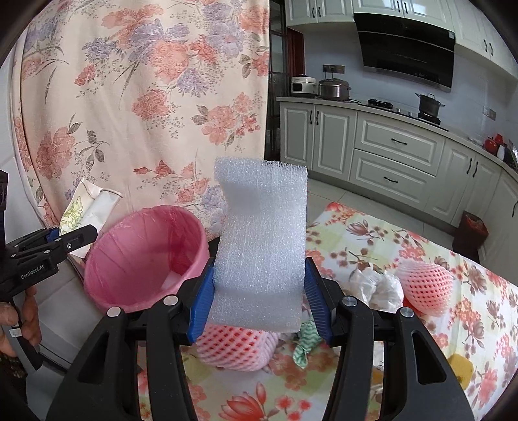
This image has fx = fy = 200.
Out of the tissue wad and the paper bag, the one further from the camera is the tissue wad.
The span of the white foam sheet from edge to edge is 50 mm.
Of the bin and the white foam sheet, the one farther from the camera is the bin.
